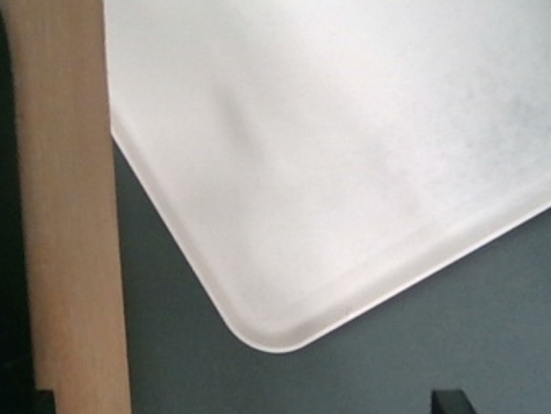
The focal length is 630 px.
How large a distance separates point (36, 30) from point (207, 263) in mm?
251

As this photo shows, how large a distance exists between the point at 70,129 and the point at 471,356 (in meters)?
0.283

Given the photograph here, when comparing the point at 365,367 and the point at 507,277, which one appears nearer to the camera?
the point at 507,277

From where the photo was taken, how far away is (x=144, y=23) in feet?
1.273

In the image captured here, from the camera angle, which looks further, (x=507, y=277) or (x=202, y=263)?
(x=202, y=263)

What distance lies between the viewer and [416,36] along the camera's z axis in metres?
0.356

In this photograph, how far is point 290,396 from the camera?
397 mm

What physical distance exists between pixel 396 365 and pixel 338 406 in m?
0.045

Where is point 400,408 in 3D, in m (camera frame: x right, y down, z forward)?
(0.075, 0.121, 0.383)

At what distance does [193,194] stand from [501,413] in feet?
0.741

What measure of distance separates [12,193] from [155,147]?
28.8cm

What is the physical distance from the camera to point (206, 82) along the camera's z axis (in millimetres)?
384

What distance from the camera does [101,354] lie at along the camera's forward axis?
0.596ft

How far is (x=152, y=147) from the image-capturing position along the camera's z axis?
39.6cm

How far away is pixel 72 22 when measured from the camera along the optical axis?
0.175 meters

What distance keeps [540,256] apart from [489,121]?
82mm

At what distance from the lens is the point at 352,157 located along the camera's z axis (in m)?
0.371

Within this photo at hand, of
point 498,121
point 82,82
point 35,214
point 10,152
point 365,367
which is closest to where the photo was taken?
point 10,152

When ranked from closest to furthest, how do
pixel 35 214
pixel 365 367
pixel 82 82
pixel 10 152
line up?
pixel 10 152 → pixel 35 214 → pixel 82 82 → pixel 365 367

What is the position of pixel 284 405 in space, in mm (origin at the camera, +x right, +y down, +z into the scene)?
(6, 124, 398)

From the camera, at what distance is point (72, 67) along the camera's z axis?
17.4 centimetres

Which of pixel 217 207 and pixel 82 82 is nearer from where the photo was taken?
pixel 82 82

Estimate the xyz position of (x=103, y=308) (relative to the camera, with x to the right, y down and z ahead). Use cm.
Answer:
(-5.0, 3.0, 18.4)
